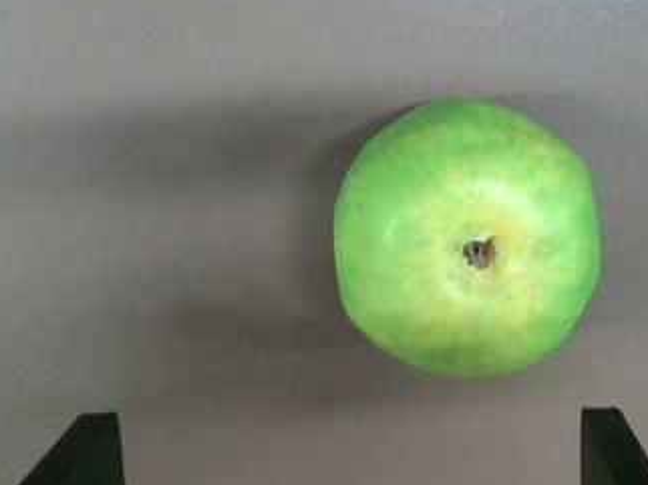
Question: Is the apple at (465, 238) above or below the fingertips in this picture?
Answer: The apple at (465, 238) appears above the fingertips in the picture.

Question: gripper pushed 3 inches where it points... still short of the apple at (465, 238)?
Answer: no

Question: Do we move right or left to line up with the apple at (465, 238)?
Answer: In this image, the apple at (465, 238) sits on the gripper's right.

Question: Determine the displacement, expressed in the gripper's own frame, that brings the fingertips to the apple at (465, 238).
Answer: In the gripper frame, the offset from the fingertips to the apple at (465, 238) is 1.1 inches to the right, 1.2 inches up and 1.5 inches forward.

